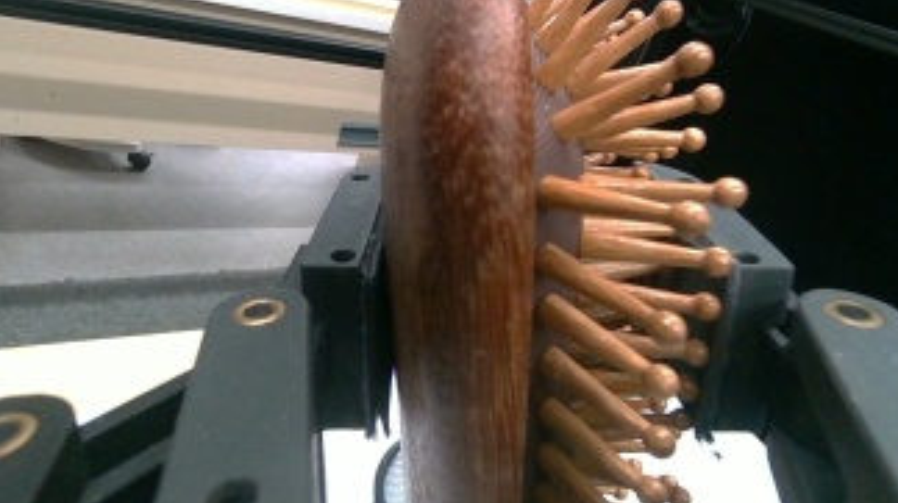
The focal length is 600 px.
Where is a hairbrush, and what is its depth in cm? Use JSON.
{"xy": [462, 229], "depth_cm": 6.7}
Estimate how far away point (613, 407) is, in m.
0.080
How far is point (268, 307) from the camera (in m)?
0.074
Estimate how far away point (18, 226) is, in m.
1.466
